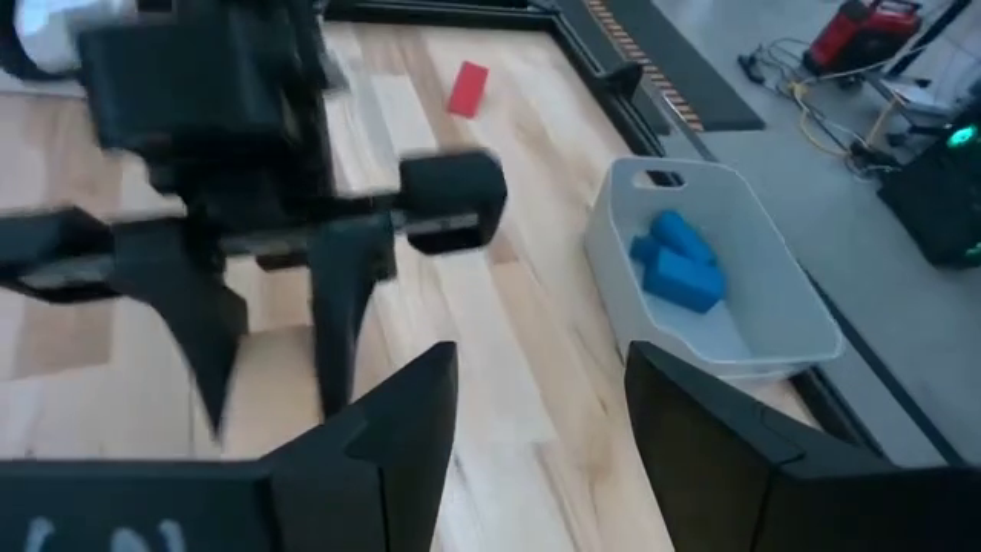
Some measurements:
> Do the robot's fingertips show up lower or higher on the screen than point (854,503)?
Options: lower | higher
higher
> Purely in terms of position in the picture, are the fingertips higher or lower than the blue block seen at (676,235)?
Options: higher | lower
lower
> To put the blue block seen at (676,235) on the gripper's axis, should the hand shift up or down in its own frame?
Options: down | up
down
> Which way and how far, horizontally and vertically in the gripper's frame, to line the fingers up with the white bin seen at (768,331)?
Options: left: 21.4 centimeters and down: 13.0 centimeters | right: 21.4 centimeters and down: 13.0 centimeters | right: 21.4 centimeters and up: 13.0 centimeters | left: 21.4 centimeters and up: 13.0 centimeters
right: 21.4 centimeters and down: 13.0 centimeters
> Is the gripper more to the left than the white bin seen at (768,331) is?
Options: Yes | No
Yes
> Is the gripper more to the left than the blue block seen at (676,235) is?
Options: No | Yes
Yes
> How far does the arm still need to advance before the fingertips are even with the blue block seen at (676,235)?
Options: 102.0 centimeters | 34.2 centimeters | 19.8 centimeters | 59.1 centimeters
34.2 centimeters
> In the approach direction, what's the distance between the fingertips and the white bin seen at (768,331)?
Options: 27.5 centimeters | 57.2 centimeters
27.5 centimeters
